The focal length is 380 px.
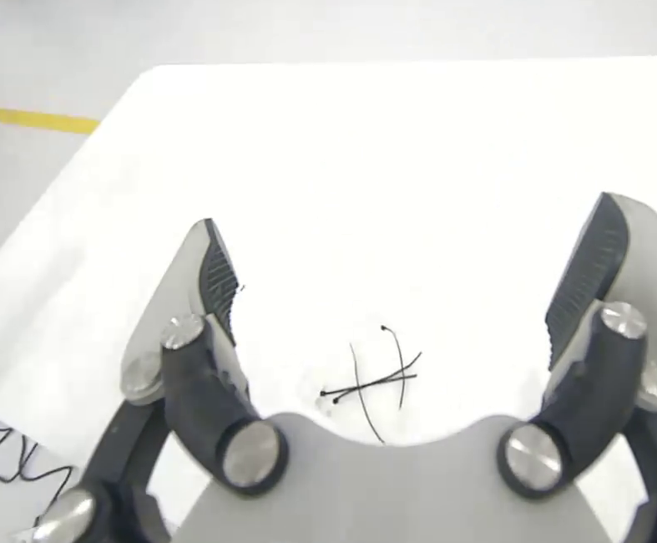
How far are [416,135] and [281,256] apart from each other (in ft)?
0.754

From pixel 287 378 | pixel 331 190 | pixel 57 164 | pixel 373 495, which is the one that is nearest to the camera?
pixel 373 495

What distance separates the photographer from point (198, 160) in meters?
0.611

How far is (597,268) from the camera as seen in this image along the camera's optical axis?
3.15 inches

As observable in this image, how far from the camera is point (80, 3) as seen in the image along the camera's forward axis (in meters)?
2.788

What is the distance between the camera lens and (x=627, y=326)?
0.069 metres

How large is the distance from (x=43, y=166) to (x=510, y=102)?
7.779ft

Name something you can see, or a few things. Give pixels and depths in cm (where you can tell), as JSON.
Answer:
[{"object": "zip ties", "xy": [360, 387]}, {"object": "table", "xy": [416, 129], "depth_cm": 45.6}]

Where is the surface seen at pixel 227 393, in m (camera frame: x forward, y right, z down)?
(0.082, -0.018, 0.022)

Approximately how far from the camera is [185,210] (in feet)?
1.906

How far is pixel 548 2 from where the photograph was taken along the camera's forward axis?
119.7cm

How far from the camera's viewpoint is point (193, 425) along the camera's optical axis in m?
0.079

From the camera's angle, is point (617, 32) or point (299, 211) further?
point (617, 32)

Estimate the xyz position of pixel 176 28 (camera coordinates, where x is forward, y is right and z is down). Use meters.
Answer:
(2.205, -0.917, -1.483)

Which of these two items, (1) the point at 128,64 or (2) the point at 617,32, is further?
(1) the point at 128,64

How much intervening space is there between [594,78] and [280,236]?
1.452 ft

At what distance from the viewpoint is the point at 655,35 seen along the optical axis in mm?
971

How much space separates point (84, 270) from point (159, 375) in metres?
0.604
